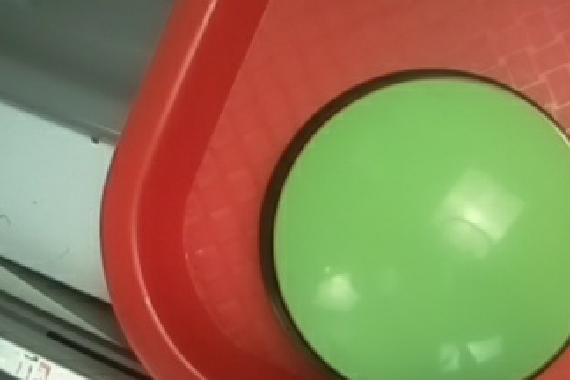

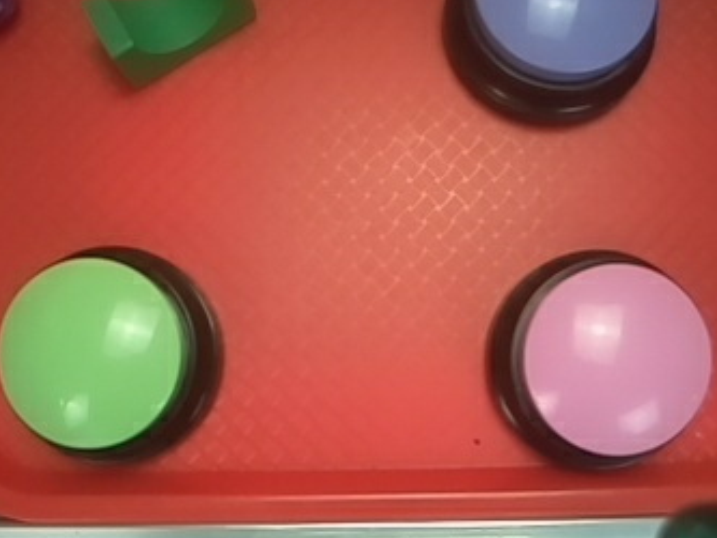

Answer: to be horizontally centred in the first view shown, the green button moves left.
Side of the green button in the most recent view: left.
